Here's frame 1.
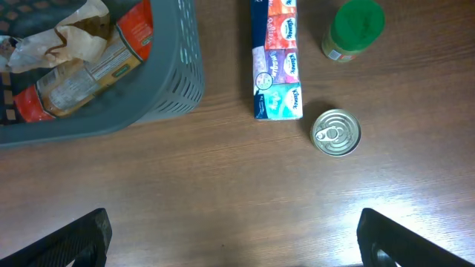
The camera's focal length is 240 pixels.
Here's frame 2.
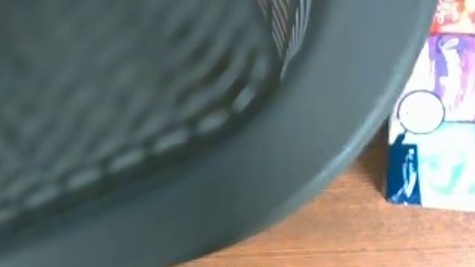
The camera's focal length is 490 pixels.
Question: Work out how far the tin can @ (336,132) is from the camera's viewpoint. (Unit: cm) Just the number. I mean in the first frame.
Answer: 38.4

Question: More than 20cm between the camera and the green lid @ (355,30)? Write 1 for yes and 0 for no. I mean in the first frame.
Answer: 1

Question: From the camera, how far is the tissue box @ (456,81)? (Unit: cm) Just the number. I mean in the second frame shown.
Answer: 29.8

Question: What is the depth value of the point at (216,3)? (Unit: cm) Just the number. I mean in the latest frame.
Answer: 35.4

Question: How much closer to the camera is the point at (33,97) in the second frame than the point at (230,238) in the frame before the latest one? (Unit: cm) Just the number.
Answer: 5.8

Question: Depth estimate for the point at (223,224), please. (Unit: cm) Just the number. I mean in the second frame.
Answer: 9.5

